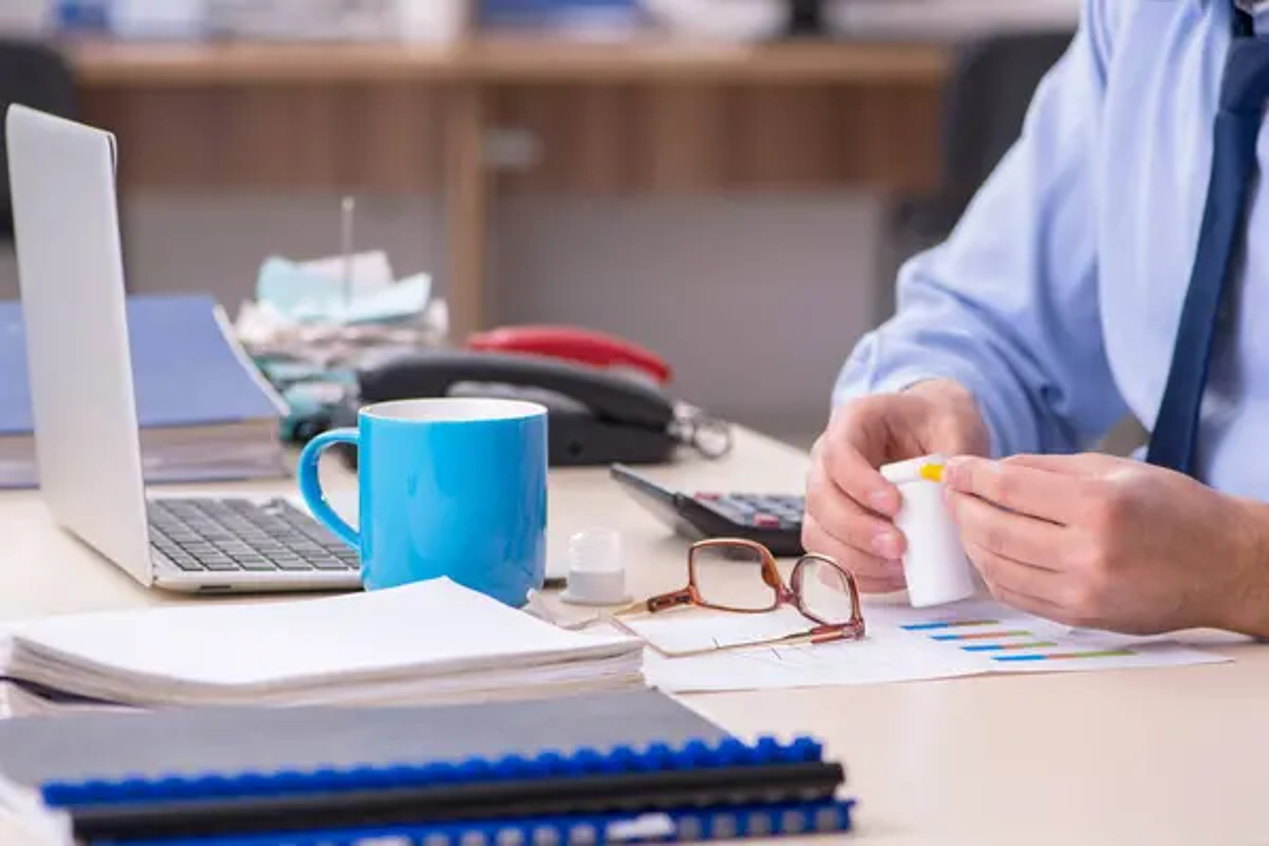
gripper opening for the blue ceramic mug: 0.12m
nearest pick (the laptop keyboard, the black telephone): The laptop keyboard
viewer distance to the eyeglasses: 1.58m
the blue ceramic mug depth from viewpoint: 1.49m
the black telephone actual length: 0.23m
length of the document page at pixel column 889, row 648: 0.27m
